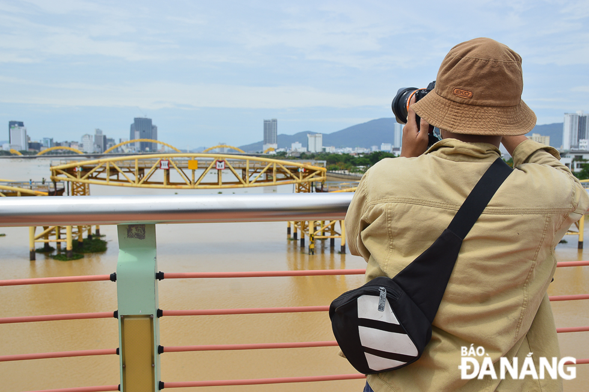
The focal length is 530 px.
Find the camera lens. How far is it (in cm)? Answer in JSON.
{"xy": [401, 104], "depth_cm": 152.7}
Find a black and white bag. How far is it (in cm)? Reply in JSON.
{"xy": [408, 295], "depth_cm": 115.4}
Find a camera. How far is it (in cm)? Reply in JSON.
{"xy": [404, 106], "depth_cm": 150.8}
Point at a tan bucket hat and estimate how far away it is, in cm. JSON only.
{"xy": [479, 92], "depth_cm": 119.8}
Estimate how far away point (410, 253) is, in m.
1.166
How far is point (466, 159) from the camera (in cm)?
118.9
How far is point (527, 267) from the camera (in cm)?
115.8
